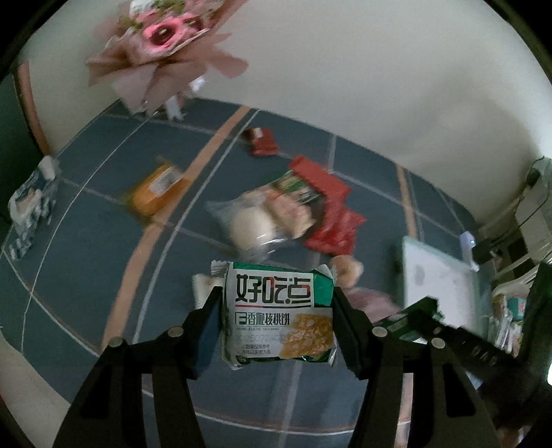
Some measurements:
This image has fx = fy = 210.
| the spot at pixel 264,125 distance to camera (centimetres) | 43.2 |
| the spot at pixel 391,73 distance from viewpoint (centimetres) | 30.4 |
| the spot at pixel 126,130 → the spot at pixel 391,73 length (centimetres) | 60.8 |
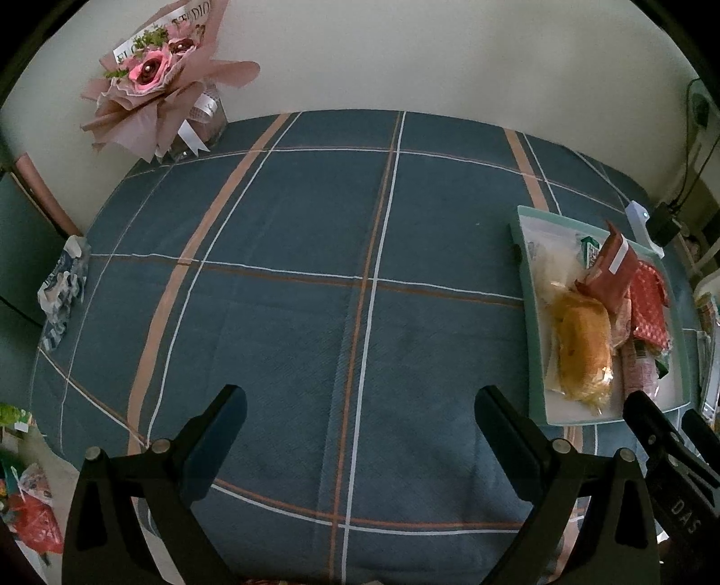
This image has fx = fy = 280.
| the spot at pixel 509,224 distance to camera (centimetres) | 28.2 |
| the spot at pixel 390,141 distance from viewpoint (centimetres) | 36.5 |
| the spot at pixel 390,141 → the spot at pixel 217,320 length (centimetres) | 34.8 |
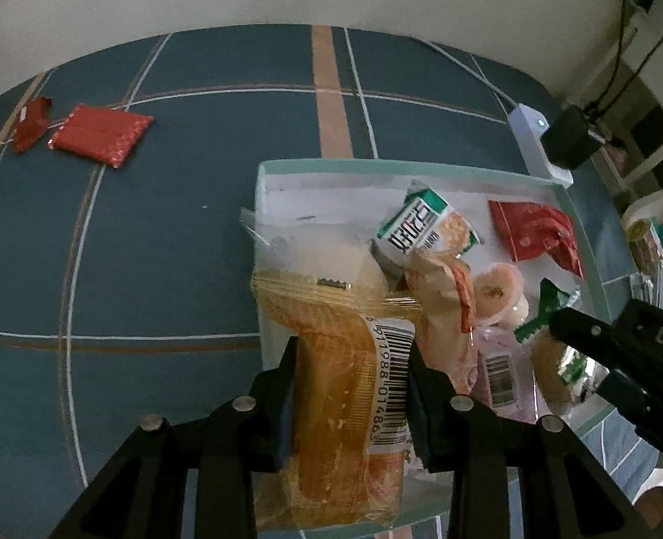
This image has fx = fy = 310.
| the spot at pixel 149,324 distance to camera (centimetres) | 17.1 |
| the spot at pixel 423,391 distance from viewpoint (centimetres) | 8.4 |
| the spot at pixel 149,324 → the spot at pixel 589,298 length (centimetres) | 36.8 |
